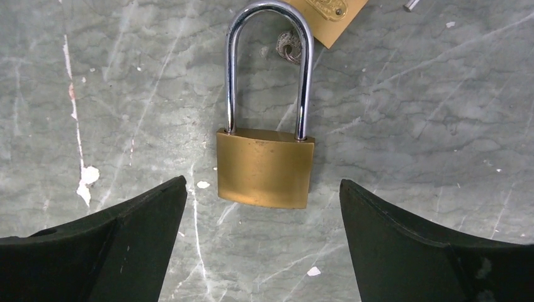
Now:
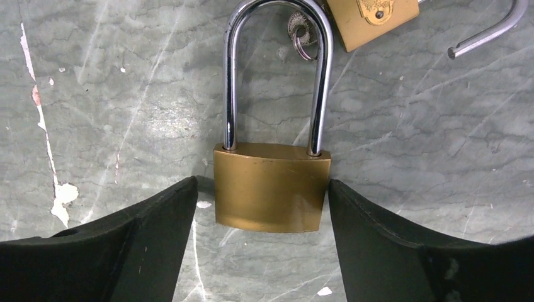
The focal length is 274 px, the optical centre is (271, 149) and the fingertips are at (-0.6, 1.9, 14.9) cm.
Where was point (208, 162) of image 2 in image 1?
[207, 146]
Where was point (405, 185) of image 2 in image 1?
[377, 165]
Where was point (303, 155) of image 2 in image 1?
[291, 139]
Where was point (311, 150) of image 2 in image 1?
[298, 134]
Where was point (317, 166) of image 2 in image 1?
[302, 148]
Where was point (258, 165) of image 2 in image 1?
[252, 145]
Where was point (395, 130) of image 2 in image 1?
[363, 115]
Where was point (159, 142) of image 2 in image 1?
[166, 129]
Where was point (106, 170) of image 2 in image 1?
[122, 154]
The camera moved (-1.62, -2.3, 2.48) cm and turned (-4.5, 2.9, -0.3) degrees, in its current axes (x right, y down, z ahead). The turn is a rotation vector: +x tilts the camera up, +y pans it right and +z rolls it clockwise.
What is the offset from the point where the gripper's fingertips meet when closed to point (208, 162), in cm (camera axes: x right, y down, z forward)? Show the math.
Same point in image 1: (207, 146)
Lens distortion: small
Corrected for the turn = (207, 146) rotated by (4.5, -2.9, 0.3) degrees = (192, 124)
Parallax in y = 124 - 162 = -38 px
Pixels from centre = 124 - 149 = -25 px
Depth = (focal length * move down - pixels from centre * move ahead) / parallax = (274 * (-2.3) - (-25) * 2.48) / (-38) = (-630.2 - (-62)) / (-38) = -568.2 / (-38) = 15.0 cm
Right of the camera = (x - centre x) * depth / focal length = (208 - 271) * 15.0 / 274 = -3.4 cm
Down from the camera = (y - centre y) * depth / focal length = (162 - 149) * 15.0 / 274 = 0.7 cm
From the fingertips = (right, down, depth) - fingertips = (-3.4, 0.7, 15.0) - (-0.6, 1.9, 14.9) = (-2.8, -1.2, 0.1) cm
Between the fingers? maybe
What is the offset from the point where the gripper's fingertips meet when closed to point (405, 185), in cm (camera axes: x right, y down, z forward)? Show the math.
Same point in image 1: (377, 165)
Lens distortion: small
Corrected for the turn = (377, 165) rotated by (4.5, -2.9, 0.3) degrees = (361, 144)
Parallax in x = 361 - 405 = -44 px
Pixels from centre = 361 - 271 = 90 px
Depth = (focal length * move right - pixels from centre * move ahead) / parallax = (274 * (-1.62) - 90 * 2.48) / (-44) = (-443.88 - 223.2) / (-44) = -667.08 / (-44) = 15.2 cm
Right of the camera = (x - centre x) * depth / focal length = (405 - 271) * 15.2 / 274 = 7.4 cm
Down from the camera = (y - centre y) * depth / focal length = (185 - 149) * 15.2 / 274 = 2.0 cm
From the fingertips = (right, down, depth) - fingertips = (7.4, 2.0, 15.2) - (-0.6, 1.9, 14.9) = (8.0, 0.1, 0.3) cm
Between the fingers? no
